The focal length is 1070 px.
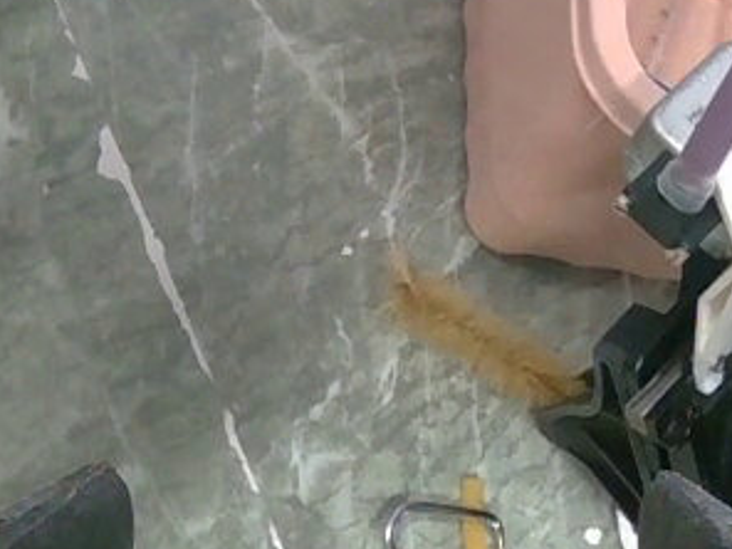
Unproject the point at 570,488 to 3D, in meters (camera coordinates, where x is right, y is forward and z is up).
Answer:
(0.080, 0.408, -0.084)

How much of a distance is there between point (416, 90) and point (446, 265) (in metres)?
0.08

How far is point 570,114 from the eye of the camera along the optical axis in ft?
1.04

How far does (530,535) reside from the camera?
39.5 centimetres

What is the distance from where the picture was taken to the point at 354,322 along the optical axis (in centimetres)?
40.4

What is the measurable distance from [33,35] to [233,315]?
12.6 cm

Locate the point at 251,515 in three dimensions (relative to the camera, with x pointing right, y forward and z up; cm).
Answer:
(-3.9, 36.5, -8.3)

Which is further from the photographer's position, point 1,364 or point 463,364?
point 463,364

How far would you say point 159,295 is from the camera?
1.257 ft

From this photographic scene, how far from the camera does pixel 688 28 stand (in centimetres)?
51.3

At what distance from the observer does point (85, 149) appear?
39.4 centimetres

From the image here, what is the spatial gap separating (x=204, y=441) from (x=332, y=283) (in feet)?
0.26

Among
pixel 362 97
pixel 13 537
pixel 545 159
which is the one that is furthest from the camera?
pixel 362 97

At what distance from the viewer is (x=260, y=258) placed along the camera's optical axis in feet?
1.31

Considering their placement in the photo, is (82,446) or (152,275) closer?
(82,446)

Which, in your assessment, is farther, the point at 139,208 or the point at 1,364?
the point at 139,208

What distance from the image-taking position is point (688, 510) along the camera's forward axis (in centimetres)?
12.1

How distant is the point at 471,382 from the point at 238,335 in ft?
0.30

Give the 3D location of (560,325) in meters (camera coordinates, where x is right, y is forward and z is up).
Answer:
(0.080, 0.434, -0.021)

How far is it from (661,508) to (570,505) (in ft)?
0.93

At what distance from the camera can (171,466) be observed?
14.26 inches

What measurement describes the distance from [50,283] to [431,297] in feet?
0.46

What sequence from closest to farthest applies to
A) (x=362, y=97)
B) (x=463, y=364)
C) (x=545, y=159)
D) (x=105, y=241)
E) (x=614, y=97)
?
(x=614, y=97)
(x=545, y=159)
(x=105, y=241)
(x=463, y=364)
(x=362, y=97)
